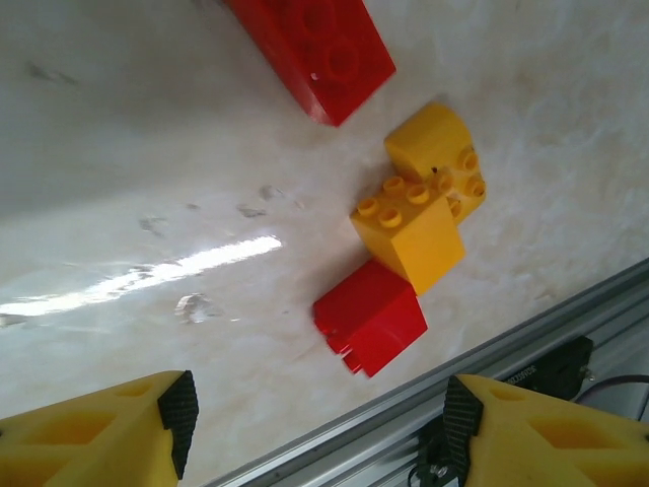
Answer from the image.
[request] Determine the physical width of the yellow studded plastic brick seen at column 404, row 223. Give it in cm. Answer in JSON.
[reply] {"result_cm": 4.8}
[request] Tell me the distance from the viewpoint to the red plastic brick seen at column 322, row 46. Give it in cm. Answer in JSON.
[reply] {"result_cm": 12.8}
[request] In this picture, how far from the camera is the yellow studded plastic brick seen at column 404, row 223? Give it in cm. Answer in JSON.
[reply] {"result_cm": 16.4}
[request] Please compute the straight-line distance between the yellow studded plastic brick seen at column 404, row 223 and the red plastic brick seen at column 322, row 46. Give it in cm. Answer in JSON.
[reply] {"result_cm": 7.4}
